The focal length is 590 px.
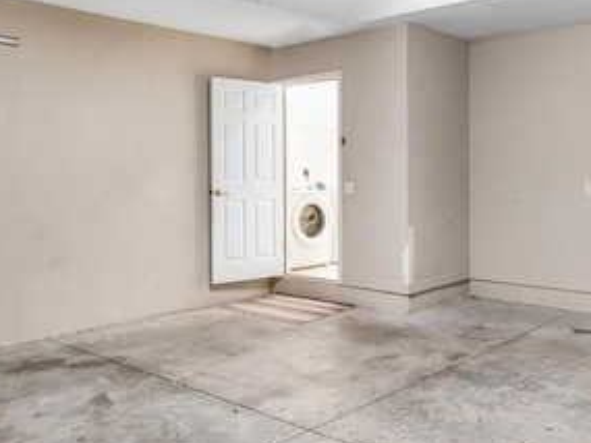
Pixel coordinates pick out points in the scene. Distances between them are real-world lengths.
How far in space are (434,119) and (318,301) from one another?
2.13 meters

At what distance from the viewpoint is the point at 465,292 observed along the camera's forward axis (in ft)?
19.3

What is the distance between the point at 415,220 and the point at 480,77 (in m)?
1.67

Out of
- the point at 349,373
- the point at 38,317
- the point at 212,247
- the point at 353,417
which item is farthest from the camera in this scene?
the point at 212,247

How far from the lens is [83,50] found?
16.9 feet

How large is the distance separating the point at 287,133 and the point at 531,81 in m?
2.59

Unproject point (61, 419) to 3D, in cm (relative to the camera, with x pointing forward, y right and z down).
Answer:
(336, -118, 102)

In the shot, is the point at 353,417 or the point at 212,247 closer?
the point at 353,417

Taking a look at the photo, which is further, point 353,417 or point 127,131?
point 127,131

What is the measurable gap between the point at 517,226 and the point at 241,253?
8.91 feet

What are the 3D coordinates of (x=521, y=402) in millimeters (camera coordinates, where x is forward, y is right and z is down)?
(3177, 1248, 989)

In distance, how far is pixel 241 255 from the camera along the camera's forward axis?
6.07m

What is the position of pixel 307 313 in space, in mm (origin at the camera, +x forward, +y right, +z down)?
(5489, 148, 825)

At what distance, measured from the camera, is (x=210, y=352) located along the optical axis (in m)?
4.45

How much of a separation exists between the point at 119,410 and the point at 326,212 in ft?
13.9

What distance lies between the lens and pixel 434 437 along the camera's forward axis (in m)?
2.82

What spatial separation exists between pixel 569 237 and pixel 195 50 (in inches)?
154

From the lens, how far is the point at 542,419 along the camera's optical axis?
9.67ft

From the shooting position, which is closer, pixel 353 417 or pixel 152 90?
pixel 353 417

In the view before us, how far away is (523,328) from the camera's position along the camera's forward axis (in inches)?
183

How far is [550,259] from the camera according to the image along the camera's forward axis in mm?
5258

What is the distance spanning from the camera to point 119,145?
17.6 ft

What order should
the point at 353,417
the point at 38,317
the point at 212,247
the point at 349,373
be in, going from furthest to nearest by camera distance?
the point at 212,247, the point at 38,317, the point at 349,373, the point at 353,417
